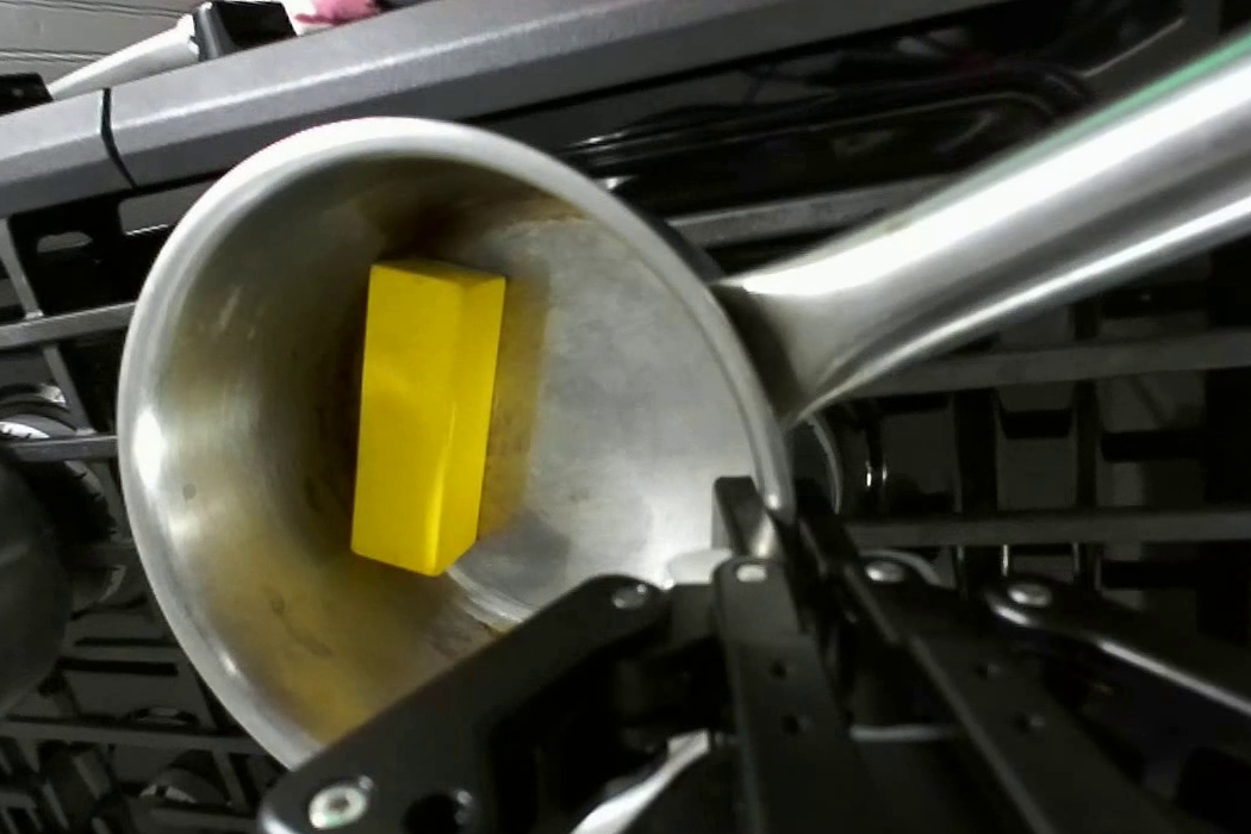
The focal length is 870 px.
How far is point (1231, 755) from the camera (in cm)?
9.8
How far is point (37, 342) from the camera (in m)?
0.356
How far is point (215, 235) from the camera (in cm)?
17.8
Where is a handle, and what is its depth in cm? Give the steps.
Position in the image: (1037, 203)
Opposite edges: (1037, 139), (1106, 287)
Apparent size = √((1106 - 1037)² + (287 - 139)²) = 163 px
Physical size ≈ 2.9 cm
Distance from the camera = focal length · physical size / apparent size = 870 · 2.9 / 163 = 15.5 cm
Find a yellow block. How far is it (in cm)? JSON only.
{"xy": [428, 416], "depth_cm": 22.0}
